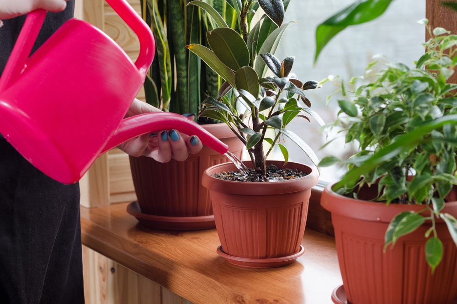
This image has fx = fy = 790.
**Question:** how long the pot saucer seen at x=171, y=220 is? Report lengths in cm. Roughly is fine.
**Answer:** 17 cm.

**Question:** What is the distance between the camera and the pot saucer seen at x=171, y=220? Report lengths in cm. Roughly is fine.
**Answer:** 147 cm.

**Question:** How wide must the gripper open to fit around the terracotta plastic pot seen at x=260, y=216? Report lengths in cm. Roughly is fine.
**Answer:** 17 cm.

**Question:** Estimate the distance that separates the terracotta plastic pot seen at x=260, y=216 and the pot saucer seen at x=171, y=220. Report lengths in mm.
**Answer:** 291 mm.

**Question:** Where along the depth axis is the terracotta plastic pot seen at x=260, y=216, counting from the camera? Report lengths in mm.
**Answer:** 1223 mm.

